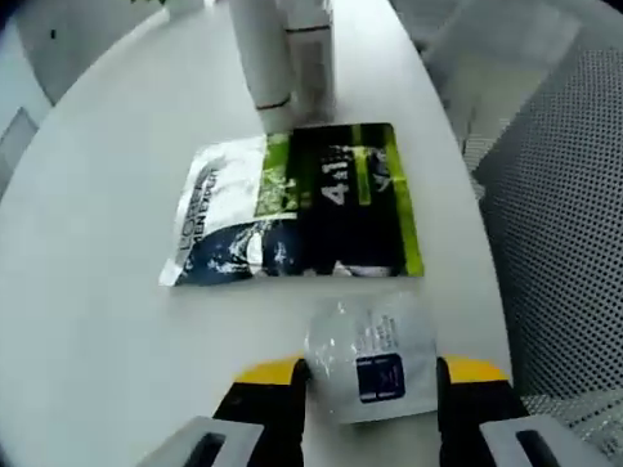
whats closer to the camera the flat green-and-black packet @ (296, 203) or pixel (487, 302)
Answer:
pixel (487, 302)
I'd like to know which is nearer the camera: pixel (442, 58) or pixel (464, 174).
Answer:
pixel (464, 174)
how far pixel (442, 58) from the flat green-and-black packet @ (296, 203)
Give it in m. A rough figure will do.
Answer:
0.23 m
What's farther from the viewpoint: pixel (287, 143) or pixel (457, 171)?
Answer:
pixel (287, 143)
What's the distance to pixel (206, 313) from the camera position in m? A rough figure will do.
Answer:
0.15 m
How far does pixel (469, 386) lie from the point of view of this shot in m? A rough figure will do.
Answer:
0.07 m
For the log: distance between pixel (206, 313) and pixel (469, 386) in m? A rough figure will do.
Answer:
0.14 m
